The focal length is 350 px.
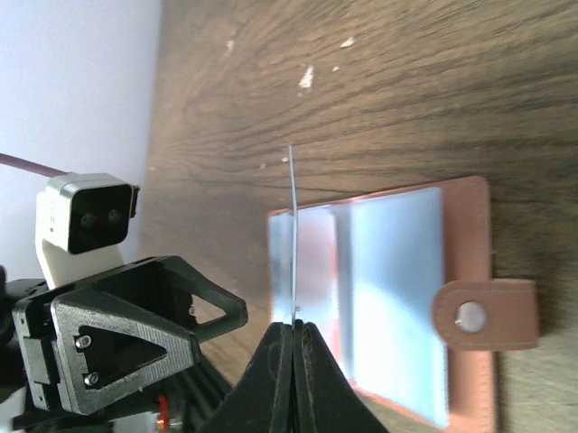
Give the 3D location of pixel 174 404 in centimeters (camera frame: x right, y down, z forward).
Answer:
(-13.0, 21.8, 40.4)

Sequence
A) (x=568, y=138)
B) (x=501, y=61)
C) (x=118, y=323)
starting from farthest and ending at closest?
(x=118, y=323) → (x=501, y=61) → (x=568, y=138)

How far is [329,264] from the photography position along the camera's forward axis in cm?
20.0

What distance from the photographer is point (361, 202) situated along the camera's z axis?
185 mm

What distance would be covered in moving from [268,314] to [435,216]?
16.5 centimetres

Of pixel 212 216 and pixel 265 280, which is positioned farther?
pixel 212 216

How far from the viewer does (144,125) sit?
0.709m

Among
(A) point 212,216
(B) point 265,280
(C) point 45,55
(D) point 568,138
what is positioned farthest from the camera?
(C) point 45,55

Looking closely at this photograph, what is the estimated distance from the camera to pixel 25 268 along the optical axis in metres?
0.623

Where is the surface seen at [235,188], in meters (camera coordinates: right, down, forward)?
(-0.049, -0.027, 0.335)

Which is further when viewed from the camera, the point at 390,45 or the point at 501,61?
the point at 390,45

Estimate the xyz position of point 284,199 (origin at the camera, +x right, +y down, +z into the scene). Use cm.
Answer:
(-0.2, -1.2, 26.5)

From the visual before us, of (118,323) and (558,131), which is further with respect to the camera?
(118,323)

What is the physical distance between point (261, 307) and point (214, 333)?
61mm

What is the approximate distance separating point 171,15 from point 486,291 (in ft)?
2.128

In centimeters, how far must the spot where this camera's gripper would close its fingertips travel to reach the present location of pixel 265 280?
18.6

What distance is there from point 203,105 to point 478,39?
334 mm

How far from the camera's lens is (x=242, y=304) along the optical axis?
0.214m

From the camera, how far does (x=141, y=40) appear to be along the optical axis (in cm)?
69.6

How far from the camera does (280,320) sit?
23.8cm

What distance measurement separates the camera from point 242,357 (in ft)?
0.987

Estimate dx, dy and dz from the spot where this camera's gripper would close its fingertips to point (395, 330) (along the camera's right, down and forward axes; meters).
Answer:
(0.047, 0.017, 0.062)

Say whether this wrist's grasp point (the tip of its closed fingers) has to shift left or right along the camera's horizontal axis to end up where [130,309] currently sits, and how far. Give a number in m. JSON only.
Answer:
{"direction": "left", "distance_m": 0.084}

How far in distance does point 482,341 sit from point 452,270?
0.121 feet

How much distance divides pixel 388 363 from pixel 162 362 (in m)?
0.112

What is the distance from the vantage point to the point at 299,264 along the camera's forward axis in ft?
0.734

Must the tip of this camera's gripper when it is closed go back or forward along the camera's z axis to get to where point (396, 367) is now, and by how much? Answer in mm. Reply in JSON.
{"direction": "forward", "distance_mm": 60}
